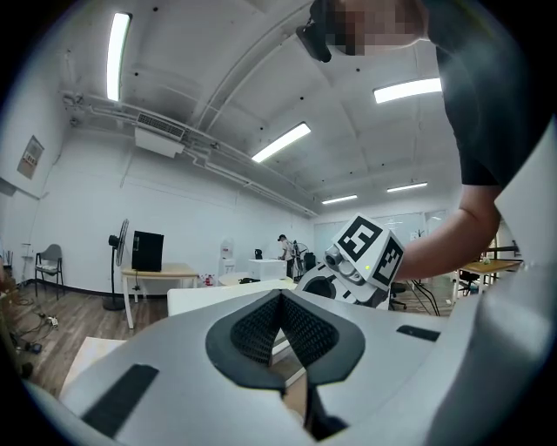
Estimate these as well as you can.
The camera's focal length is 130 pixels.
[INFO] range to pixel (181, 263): 2.21 meters
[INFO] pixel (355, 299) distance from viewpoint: 0.14 meters
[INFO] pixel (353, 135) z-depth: 2.41 meters
